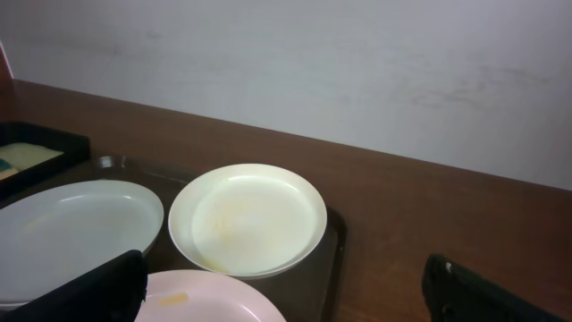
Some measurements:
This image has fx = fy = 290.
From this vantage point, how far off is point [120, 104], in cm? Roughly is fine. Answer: 74 cm
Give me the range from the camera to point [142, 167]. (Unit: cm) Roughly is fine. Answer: 47 cm
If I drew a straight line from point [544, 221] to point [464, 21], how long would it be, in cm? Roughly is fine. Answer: 34 cm
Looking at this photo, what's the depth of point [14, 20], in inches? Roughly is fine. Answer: 30 in
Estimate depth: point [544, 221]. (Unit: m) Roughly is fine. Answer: 0.44 m
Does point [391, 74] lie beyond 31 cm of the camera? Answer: yes
